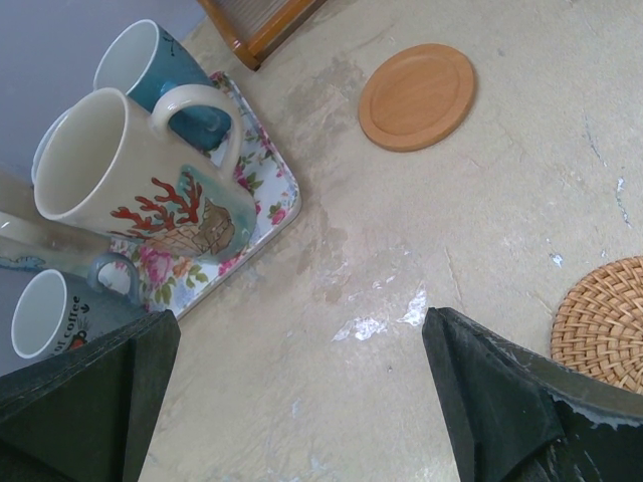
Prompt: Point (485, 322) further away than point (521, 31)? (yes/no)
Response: No

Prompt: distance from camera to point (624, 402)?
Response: From the lens, point (624, 402) is about 6.8 centimeters away.

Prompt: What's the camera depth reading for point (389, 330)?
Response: Point (389, 330) is at a depth of 28.0 centimeters.

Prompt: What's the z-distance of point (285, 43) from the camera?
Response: Looking through the camera, point (285, 43) is about 42.8 centimeters away.

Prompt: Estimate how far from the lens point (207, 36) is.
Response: Point (207, 36) sits 50.7 centimeters from the camera.

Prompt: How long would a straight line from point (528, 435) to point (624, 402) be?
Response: The straight-line distance between point (528, 435) and point (624, 402) is 1.7 centimeters.

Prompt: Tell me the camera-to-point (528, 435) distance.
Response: The camera sees point (528, 435) at a depth of 7.8 centimeters.

